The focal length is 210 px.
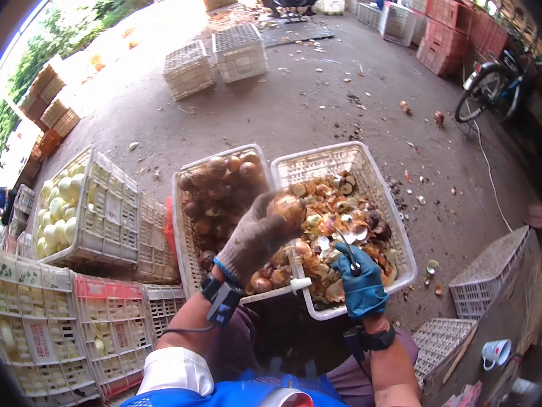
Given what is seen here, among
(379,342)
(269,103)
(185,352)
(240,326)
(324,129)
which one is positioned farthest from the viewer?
(269,103)

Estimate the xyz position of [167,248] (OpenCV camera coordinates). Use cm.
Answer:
(-44.9, 18.9, 81.1)

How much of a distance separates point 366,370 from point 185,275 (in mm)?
561

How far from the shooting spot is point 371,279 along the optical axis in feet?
1.024

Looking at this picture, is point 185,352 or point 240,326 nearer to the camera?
point 185,352

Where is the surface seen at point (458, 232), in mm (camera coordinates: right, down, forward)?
(982, 146, 755)

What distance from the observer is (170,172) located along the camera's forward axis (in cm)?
105.2

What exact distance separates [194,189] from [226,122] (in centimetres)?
61.0

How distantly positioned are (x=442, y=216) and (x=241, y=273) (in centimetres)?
105.5

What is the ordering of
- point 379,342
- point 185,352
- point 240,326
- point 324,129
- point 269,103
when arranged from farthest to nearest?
point 269,103 > point 324,129 > point 240,326 > point 379,342 > point 185,352

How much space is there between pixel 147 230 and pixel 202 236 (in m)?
0.236

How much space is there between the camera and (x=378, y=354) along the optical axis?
262mm

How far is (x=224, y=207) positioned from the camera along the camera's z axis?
30.57 inches

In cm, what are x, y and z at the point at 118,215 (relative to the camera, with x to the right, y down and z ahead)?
(-50.2, 3.5, 54.8)

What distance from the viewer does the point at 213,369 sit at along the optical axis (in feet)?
0.970

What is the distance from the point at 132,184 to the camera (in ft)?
2.169

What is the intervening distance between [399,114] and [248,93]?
1.003 meters

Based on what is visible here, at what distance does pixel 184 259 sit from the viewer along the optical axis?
620mm

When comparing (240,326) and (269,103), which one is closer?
(240,326)

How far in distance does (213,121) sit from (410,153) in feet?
3.888

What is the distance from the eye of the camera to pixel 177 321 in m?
0.273

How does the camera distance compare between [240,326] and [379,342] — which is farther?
[240,326]

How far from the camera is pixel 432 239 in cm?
77.6
